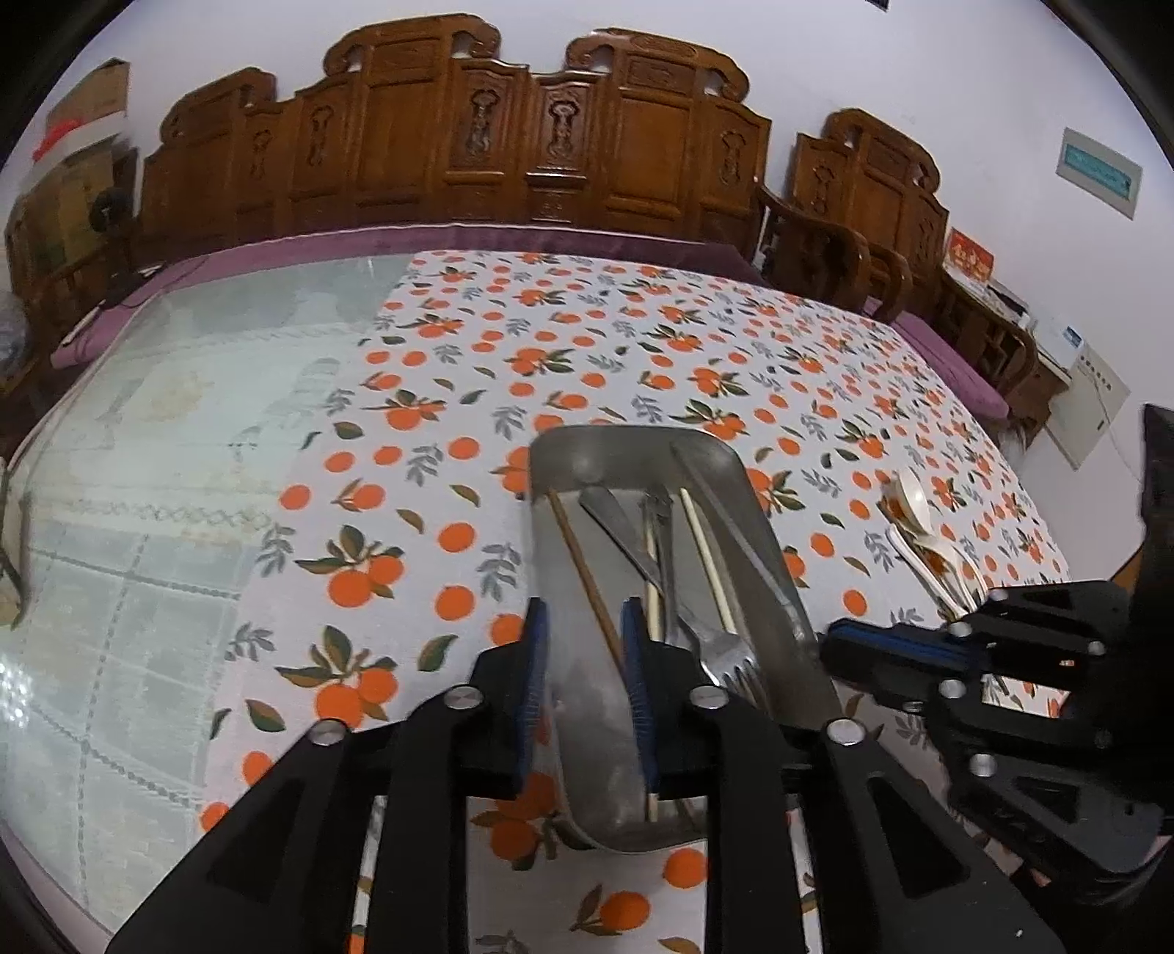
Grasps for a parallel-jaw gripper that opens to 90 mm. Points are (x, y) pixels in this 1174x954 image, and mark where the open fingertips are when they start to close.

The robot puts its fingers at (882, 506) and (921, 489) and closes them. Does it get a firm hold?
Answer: Yes

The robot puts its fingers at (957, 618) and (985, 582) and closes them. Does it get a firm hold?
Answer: No

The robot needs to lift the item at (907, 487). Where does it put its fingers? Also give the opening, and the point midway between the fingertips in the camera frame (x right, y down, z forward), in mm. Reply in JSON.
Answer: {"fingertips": [[889, 517], [933, 509]], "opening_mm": 78, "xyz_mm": [287, 12, 321]}

